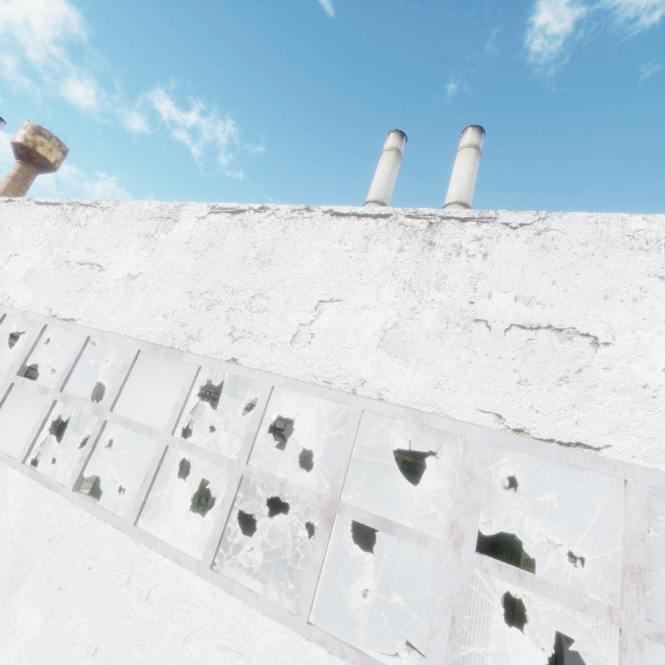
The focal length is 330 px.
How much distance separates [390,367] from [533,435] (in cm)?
163

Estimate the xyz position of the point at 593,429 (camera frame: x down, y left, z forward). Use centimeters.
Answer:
(95, -255, 324)

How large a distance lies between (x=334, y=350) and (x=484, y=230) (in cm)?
253

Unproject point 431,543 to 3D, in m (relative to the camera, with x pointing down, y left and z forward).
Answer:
(2.12, -1.00, 3.34)

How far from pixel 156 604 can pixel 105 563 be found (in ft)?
3.13

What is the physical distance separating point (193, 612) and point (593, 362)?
16.9 ft

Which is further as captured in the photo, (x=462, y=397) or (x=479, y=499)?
(x=462, y=397)

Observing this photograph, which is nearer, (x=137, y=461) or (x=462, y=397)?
(x=462, y=397)

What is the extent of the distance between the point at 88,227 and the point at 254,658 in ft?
26.5

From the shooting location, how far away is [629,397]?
325cm

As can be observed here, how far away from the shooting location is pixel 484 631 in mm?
10906

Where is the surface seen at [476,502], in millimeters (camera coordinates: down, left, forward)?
(1711, -1450, 3350)

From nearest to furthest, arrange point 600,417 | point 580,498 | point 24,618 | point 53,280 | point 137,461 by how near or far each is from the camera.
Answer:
1. point 600,417
2. point 24,618
3. point 53,280
4. point 137,461
5. point 580,498

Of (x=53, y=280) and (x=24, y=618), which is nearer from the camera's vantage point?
(x=24, y=618)

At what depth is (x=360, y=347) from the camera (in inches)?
169

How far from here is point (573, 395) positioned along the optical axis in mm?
3398

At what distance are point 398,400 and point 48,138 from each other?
90315 millimetres

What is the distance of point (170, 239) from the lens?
6195 mm

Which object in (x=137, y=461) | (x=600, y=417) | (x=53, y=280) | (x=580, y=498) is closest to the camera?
(x=600, y=417)

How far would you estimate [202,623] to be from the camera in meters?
3.68

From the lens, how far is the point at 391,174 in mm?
30516

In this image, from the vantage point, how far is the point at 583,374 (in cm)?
344

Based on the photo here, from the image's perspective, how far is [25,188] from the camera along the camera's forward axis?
63.8 metres
